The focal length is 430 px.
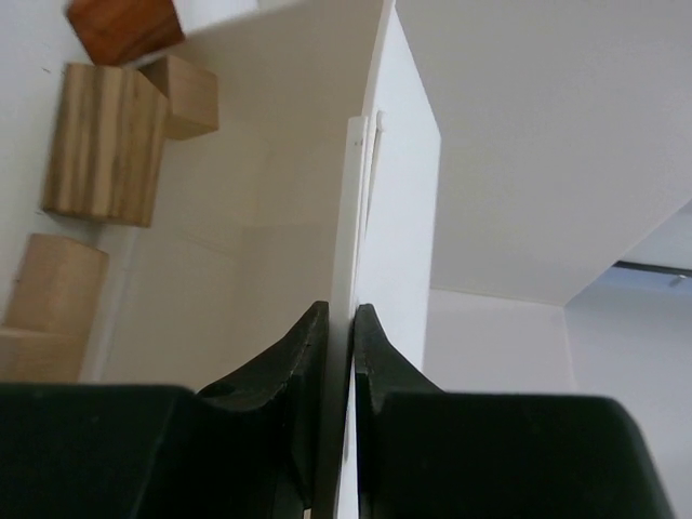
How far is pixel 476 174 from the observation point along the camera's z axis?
0.550m

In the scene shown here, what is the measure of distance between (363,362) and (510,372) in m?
0.756

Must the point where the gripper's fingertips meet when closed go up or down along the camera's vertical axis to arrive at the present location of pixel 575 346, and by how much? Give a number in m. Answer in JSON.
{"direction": "down", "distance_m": 0.151}

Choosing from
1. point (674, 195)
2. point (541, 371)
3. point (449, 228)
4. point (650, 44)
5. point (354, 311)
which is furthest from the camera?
point (541, 371)

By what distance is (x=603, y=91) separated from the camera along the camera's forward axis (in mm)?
416

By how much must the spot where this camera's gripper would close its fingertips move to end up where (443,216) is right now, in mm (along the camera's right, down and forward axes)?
(138, -78, 487)

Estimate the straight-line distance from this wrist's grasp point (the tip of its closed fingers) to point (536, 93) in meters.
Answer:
0.393

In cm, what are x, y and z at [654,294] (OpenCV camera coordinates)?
(61.1, 7.8, 85.7)

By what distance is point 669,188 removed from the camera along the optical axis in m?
0.514

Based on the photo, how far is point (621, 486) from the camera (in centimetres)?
3.0

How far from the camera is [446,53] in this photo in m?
0.416

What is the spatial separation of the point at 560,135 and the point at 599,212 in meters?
0.160

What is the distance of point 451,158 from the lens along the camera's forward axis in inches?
20.93

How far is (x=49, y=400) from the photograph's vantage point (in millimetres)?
33

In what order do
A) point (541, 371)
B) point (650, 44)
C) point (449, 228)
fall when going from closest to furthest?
point (650, 44), point (449, 228), point (541, 371)

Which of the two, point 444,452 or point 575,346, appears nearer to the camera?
point 444,452

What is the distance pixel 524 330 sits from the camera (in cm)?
80.8

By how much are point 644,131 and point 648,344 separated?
53.0 cm

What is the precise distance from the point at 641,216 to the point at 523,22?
0.340m

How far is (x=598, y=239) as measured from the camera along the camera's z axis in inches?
24.55

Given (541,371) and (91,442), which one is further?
(541,371)

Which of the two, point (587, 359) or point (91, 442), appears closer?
point (91, 442)

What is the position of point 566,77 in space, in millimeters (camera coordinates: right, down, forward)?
(207, -176, 414)

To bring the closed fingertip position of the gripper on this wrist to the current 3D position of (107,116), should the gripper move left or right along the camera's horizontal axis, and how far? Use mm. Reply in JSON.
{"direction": "left", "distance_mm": 95}

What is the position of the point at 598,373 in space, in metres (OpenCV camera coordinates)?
(0.445, 0.215, 0.770)

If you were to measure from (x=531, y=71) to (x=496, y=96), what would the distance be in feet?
0.137
